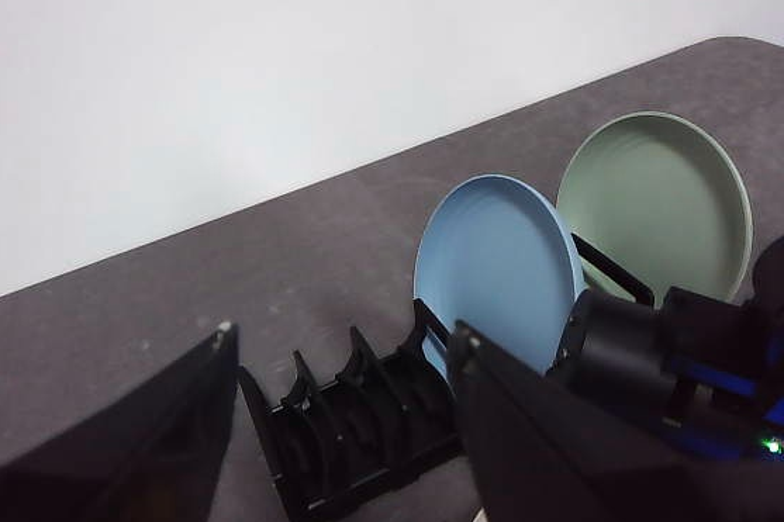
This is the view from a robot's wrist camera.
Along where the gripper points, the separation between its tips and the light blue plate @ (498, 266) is 38.9 centimetres.
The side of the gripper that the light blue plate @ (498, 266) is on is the right.
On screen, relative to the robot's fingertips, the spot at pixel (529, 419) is lower.
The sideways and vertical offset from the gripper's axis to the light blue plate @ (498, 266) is 13.4 centimetres right and 16.4 centimetres down.
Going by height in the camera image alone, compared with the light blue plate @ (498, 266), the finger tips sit lower.
